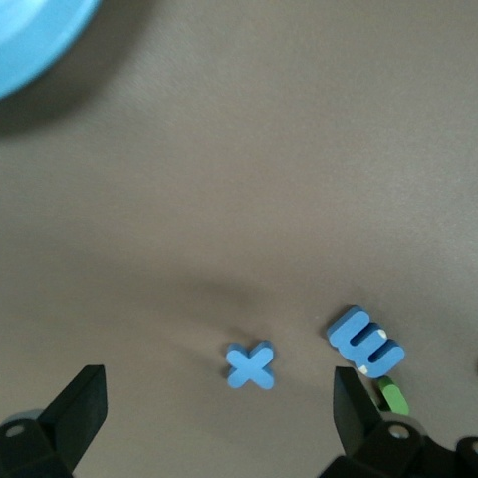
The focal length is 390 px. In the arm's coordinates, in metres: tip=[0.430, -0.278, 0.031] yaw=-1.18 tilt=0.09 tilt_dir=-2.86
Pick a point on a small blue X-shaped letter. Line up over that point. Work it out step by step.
Small blue X-shaped letter: pixel (248, 365)
Where the gripper would land: (225, 347)
Error right in the picture ≈ 0.012 m
Error up in the picture ≈ -0.008 m
Picture right, in the arm's axes = (cos(yaw), sin(yaw)) = (cos(-1.18), sin(-1.18)) = (0.381, -0.925)
Picture up, in the arm's axes = (-sin(yaw), cos(yaw)) = (0.925, 0.381)
Move = error right × picture right + error up × picture up = 0.012 × (0.381, -0.925) + (-0.008) × (0.925, 0.381) = (-0.003, -0.014) m
Target = tip + move = (0.430, -0.278) + (-0.003, -0.014) = (0.427, -0.292) m
Length of the move = √((-0.003)² + (-0.014)²) = 0.014 m
Already lined up (within 0.02 m)? 0.014 < 0.02, so yes
